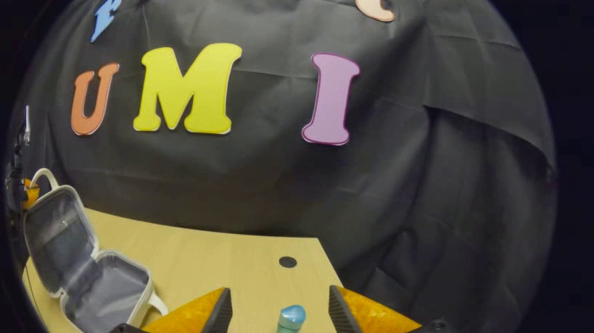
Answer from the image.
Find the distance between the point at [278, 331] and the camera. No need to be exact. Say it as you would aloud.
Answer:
Twenty-nine centimetres.
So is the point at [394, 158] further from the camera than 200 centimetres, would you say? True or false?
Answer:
False.
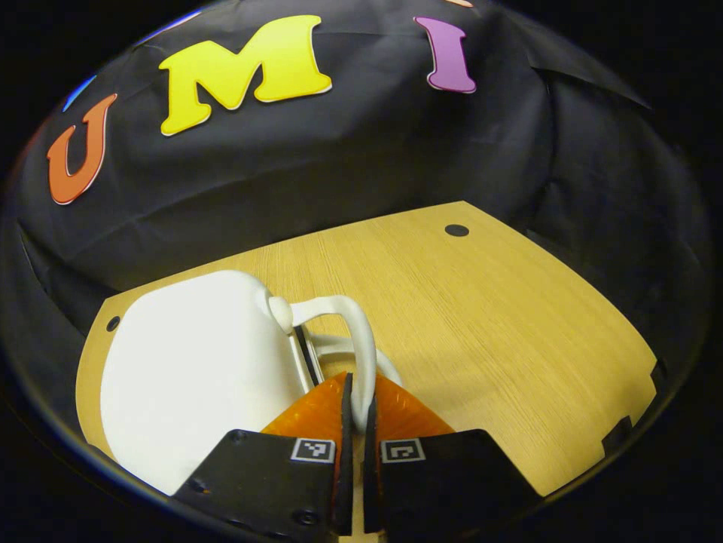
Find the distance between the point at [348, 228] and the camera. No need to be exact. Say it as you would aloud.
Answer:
Fifty-seven centimetres.
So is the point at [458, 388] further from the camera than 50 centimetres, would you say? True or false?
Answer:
False.
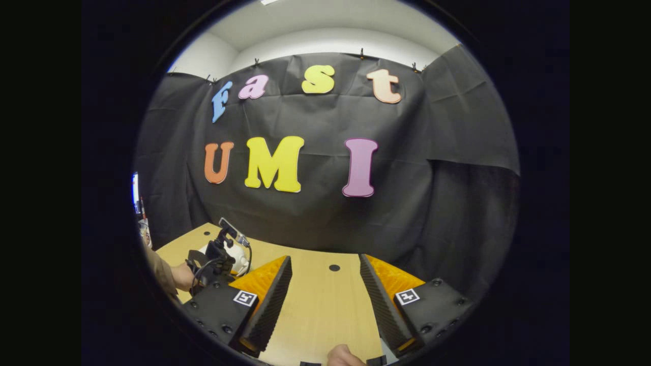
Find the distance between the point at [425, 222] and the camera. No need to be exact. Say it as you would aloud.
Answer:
Seventy-nine centimetres.
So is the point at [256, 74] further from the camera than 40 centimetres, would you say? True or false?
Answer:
True.
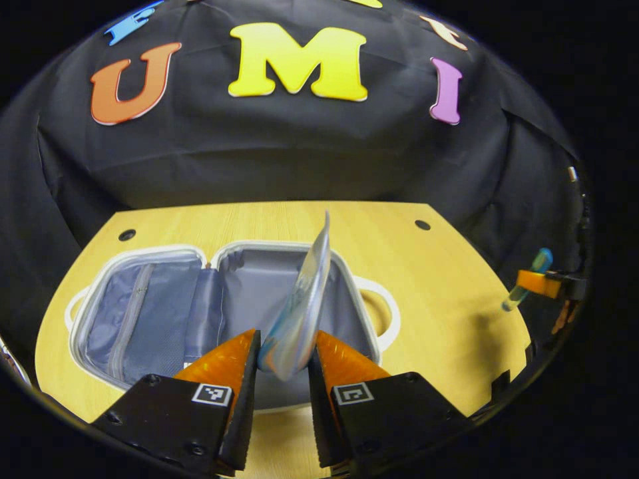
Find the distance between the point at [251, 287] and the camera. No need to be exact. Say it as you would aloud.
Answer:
Thirty-four centimetres.
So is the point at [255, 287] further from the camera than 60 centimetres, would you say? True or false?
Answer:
False.
